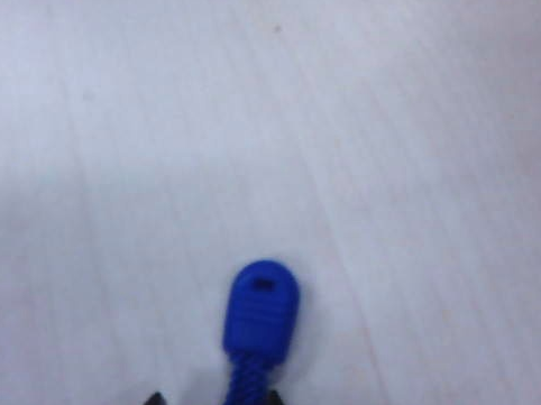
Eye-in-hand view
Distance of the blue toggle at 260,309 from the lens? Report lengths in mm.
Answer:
104 mm.
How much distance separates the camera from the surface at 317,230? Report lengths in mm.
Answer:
111 mm.
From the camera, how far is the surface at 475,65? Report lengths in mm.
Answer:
114 mm.
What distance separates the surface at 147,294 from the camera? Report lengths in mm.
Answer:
113 mm.
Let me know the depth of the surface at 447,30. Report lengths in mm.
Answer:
117 mm.
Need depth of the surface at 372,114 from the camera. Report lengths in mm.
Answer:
115 mm.
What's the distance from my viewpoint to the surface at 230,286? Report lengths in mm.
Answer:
110 mm.
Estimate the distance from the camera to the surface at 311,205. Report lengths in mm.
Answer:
112 mm.
